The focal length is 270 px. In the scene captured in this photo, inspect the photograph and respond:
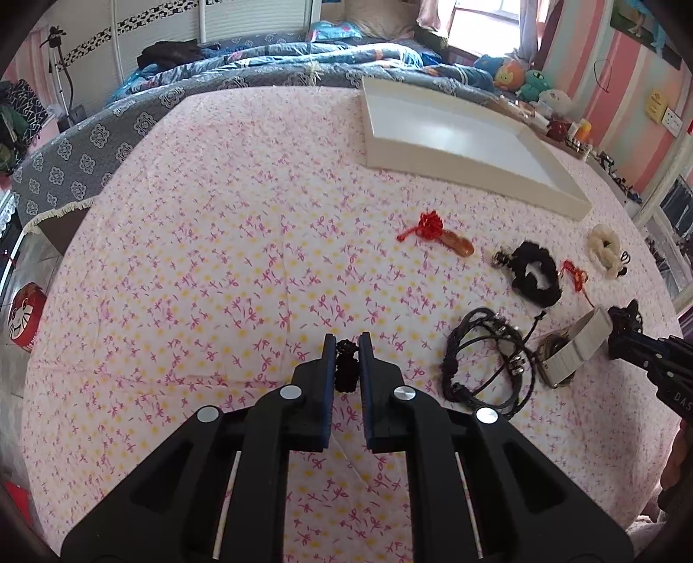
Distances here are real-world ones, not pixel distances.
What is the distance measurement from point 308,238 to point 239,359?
0.09m

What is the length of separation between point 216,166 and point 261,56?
1.34 meters

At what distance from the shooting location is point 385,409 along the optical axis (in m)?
0.07

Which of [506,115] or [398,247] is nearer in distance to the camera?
[398,247]

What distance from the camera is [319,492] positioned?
3.92 inches

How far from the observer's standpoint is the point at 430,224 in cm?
19.2

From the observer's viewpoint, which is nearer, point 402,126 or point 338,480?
point 338,480

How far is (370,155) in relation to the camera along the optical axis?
0.757 feet

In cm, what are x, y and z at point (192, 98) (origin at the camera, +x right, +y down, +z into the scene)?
(-27.2, -31.4, 33.7)

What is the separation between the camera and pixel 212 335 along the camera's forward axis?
0.451ft

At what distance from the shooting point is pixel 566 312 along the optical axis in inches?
7.06

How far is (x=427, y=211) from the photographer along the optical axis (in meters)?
0.22

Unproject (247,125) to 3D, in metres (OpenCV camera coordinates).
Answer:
(-0.120, -0.183, 0.274)

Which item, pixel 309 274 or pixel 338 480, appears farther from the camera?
pixel 309 274

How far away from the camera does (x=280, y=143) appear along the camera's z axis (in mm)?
254

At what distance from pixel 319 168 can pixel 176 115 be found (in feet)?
0.94

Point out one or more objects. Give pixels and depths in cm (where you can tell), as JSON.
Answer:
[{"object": "black cord bracelet", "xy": [490, 364]}, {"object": "small black knotted cord charm", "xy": [347, 368]}, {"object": "red knot charm", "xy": [433, 230], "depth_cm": 19.4}]

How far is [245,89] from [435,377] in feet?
1.60
